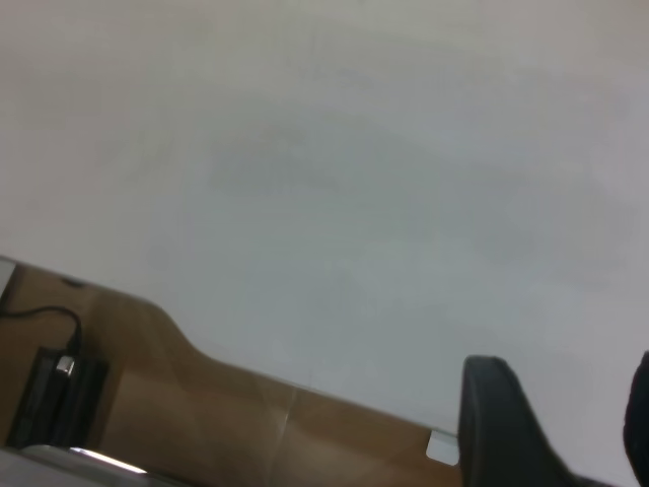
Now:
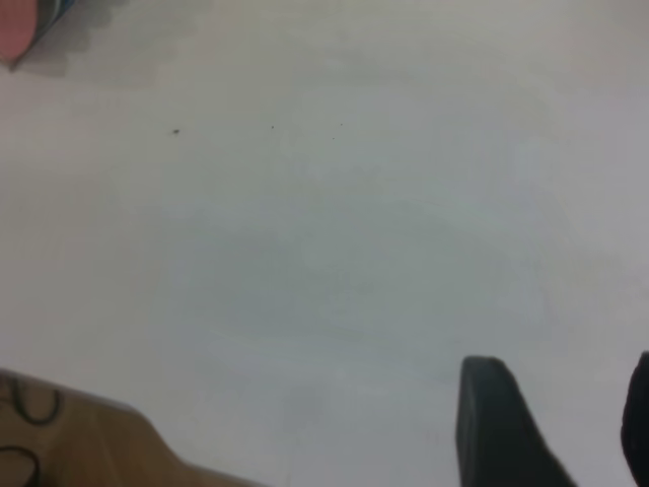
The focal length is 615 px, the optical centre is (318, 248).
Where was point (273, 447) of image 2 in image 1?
[295, 345]
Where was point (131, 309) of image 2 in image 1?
[145, 200]
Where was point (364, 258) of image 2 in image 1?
[394, 144]
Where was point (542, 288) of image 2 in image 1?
[590, 178]
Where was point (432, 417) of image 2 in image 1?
[460, 317]
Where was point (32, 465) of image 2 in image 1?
[74, 323]
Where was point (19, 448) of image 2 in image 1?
[59, 309]
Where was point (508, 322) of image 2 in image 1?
[549, 216]
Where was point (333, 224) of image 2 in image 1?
[360, 105]
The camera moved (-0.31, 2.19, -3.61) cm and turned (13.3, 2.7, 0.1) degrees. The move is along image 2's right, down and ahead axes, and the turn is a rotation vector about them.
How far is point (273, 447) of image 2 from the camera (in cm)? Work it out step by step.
Same point in image 1: (295, 345)
Lens distortion: small
With the camera's turn undone = (295, 345) rotated by (-13.3, -2.7, -0.1) degrees = (264, 500)
Disparity in y = 500 - 447 = 53 px
Pixels from centre = 500 - 248 = 252 px
Depth = (focal length · move down - pixels from centre · move ahead) / disparity = (615 · 2.19 - 252 · (-3.61)) / 53 = (1346.85 - (-909.72)) / 53 = 2256.57 / 53 = 42.6 cm
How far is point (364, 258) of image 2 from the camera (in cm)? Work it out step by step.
Same point in image 1: (394, 144)
Lens distortion: small
With the camera's turn undone = (394, 144) rotated by (-13.3, -2.7, -0.1) degrees = (364, 288)
Disparity in y = 288 - 258 = 30 px
Pixels from centre = 288 - 248 = 40 px
Depth = (focal length · move down - pixels from centre · move ahead) / disparity = (615 · 2.19 - 40 · (-3.61)) / 30 = (1346.85 - (-144.4)) / 30 = 1491.25 / 30 = 49.7 cm
